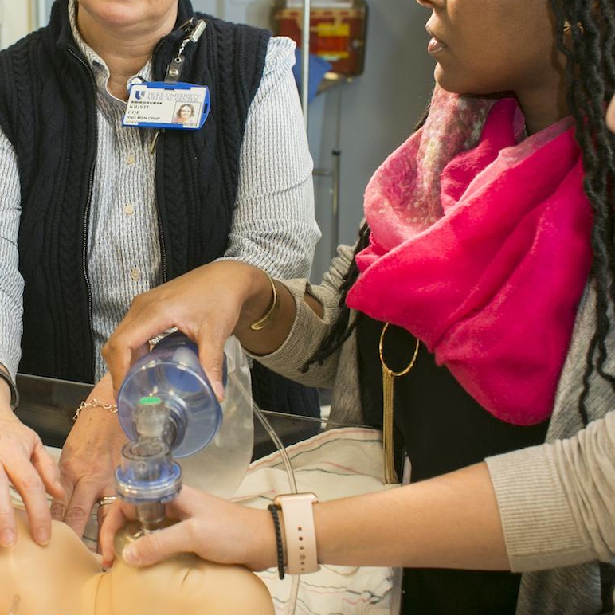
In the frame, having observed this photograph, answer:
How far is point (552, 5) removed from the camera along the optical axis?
107 cm

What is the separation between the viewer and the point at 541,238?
1.14m

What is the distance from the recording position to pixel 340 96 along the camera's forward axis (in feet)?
13.8

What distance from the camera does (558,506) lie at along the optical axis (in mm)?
1006

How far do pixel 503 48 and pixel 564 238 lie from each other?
24 cm

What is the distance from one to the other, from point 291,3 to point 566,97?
10.1 ft

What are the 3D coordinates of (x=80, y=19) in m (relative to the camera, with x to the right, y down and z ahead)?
(-0.41, -0.51, 1.74)

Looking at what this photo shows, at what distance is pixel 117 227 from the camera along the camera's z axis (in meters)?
1.71

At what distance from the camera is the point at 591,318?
114 centimetres

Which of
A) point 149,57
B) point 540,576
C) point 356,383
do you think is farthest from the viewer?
point 149,57

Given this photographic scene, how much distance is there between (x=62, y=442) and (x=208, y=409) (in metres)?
0.24

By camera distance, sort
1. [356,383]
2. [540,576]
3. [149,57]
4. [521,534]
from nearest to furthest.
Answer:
[521,534] < [540,576] < [356,383] < [149,57]

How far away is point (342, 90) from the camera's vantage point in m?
4.19

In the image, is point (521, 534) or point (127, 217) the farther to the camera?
point (127, 217)

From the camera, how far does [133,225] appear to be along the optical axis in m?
1.71

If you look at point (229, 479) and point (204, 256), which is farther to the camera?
point (204, 256)

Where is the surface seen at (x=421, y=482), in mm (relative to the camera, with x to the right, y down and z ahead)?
(127, 192, 1081)

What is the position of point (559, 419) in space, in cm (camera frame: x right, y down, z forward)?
(30, 13, 114)

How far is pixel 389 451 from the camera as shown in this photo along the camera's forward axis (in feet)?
4.33

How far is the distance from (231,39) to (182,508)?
1029 millimetres

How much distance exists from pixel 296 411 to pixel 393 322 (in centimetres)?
47

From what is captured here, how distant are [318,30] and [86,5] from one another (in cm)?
245

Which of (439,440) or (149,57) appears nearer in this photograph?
(439,440)
